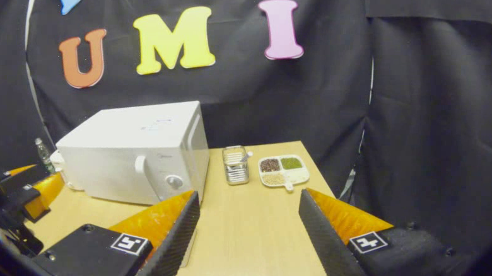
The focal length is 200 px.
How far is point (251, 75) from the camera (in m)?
0.846
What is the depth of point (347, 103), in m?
0.884
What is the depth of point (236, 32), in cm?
79.4
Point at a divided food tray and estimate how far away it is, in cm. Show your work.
Position in the image: (284, 171)
Opposite edges: (259, 175), (308, 170)
Size in the image = sqrt((308 - 259)^2 + (175 - 170)^2) = 49 px
Actual size: about 16.6 cm
Distance = focal length * actual size / size in the image = 200 * 16.6 / 49 = 67.8 cm
